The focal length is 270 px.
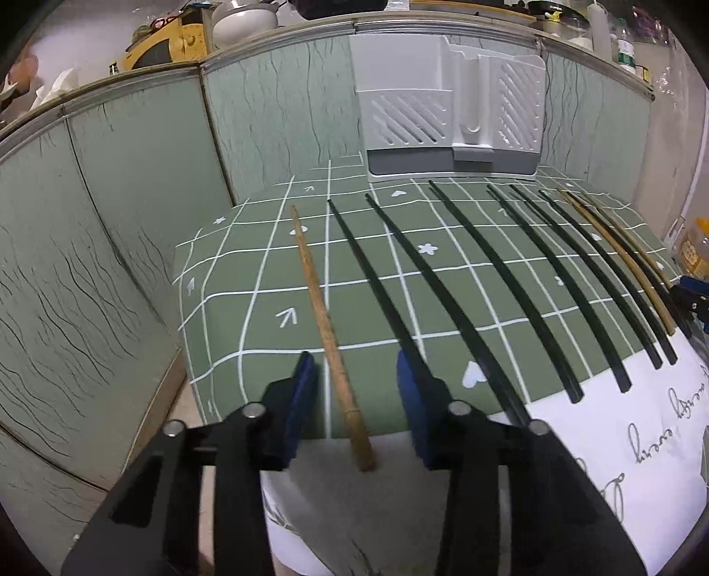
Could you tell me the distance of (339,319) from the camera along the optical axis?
0.503ft

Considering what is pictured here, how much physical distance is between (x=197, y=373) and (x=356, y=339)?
0.138 meters

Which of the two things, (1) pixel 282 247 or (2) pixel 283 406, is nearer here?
(2) pixel 283 406

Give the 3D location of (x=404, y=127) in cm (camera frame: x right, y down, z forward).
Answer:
(5.5, -18.1, 25.5)

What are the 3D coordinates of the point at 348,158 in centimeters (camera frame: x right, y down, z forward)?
(-1.0, -21.0, 38.6)

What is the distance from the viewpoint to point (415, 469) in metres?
0.090

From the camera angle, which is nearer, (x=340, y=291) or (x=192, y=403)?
(x=340, y=291)

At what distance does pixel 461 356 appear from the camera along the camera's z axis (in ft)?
0.421

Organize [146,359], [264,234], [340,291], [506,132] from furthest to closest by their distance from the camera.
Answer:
[146,359] → [506,132] → [264,234] → [340,291]

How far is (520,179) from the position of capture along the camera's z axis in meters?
0.294

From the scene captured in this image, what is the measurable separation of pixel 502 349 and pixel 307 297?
11.9cm

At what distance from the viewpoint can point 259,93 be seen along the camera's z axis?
542 millimetres

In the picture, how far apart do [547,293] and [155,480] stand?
218mm

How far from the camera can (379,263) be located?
7.31 inches

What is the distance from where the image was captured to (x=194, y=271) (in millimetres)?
209

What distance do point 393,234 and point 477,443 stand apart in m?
0.174

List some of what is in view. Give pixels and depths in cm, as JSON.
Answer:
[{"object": "green checked tablecloth", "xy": [247, 274], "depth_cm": 19.0}]

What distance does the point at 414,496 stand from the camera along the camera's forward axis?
3.23 inches
